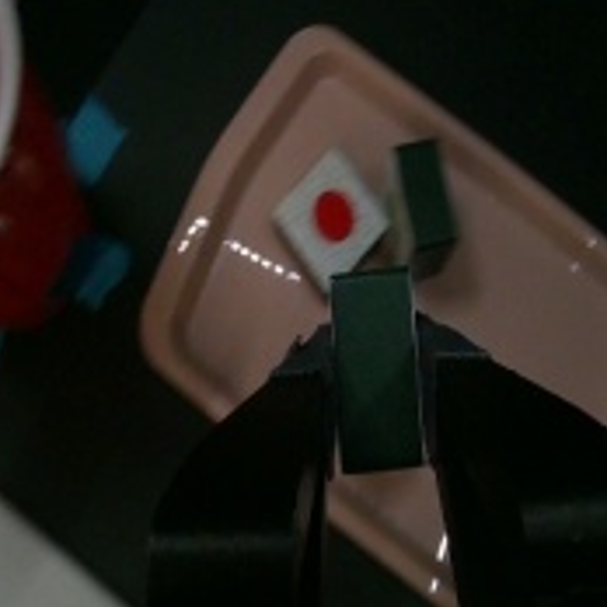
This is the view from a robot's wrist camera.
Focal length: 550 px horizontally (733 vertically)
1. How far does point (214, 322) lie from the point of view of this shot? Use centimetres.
25.1 centimetres
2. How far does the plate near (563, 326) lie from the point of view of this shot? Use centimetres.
25.3 centimetres
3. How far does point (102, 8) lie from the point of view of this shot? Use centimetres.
27.9 centimetres
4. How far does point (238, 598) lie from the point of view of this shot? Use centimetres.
7.1 centimetres
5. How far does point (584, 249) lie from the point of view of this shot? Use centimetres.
25.4 centimetres
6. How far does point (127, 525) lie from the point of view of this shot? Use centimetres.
23.4 centimetres
